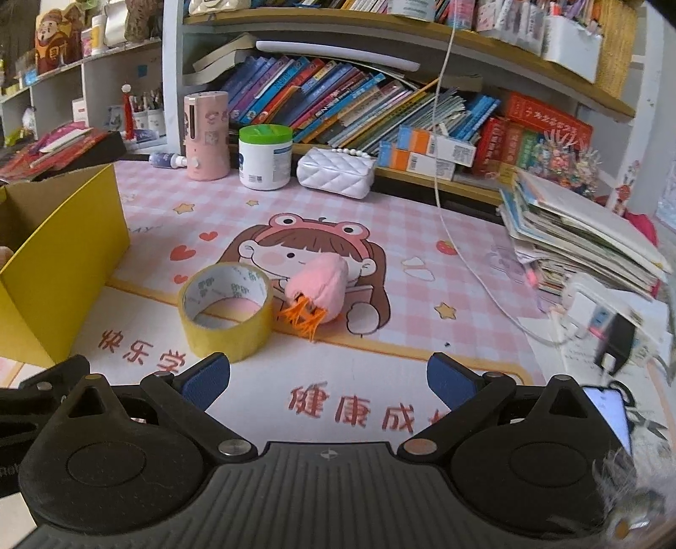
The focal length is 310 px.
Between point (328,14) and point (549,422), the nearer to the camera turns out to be point (549,422).
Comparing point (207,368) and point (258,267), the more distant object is point (258,267).
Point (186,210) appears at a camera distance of forty-four centimetres.
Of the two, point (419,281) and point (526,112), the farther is point (526,112).
